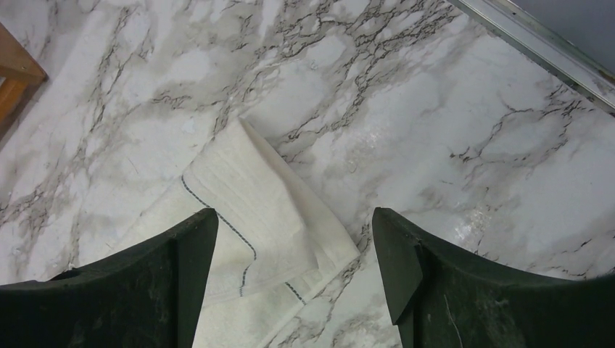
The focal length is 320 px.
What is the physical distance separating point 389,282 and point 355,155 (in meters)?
0.142

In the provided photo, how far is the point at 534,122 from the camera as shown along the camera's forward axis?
8.87 inches

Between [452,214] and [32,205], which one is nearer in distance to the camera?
[452,214]

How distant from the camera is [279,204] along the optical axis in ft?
0.787

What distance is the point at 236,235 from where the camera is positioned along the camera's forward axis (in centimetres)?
25.5

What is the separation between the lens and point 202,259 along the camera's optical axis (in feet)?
0.413

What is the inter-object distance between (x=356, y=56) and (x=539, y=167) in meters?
0.160

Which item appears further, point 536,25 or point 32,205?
point 32,205

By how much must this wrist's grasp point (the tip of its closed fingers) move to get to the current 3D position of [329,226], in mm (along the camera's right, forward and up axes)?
(23, 106, -23)

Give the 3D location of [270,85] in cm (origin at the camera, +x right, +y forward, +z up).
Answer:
(-3.3, 26.8, 7.7)

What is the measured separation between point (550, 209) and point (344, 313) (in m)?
0.171

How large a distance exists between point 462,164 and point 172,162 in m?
0.245

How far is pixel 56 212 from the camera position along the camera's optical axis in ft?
1.033

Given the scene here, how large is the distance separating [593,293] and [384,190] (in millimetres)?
208

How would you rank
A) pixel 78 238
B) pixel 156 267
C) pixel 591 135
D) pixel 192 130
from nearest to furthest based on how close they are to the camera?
pixel 156 267 < pixel 591 135 < pixel 192 130 < pixel 78 238

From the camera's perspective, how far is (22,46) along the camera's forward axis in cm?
32.7

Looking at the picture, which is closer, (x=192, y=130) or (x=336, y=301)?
(x=336, y=301)

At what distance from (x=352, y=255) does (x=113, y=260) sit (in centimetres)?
19.2

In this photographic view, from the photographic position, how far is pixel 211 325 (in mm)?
276

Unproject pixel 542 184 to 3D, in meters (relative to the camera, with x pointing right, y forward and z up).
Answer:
(0.167, 0.224, -0.006)

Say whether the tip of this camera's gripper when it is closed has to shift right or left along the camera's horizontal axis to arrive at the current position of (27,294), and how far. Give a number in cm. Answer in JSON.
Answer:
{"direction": "left", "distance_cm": 3.7}

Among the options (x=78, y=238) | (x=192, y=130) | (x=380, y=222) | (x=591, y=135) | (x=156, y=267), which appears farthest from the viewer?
(x=78, y=238)

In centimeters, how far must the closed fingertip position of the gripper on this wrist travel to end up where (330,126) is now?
12.5

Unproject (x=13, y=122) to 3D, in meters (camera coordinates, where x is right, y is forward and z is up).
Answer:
(-0.313, 0.329, 0.057)

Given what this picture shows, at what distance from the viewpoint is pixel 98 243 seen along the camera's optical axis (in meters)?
0.303

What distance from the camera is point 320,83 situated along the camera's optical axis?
0.850ft

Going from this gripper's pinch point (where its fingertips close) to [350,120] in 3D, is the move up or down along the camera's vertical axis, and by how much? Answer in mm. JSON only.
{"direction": "up", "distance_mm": 63}
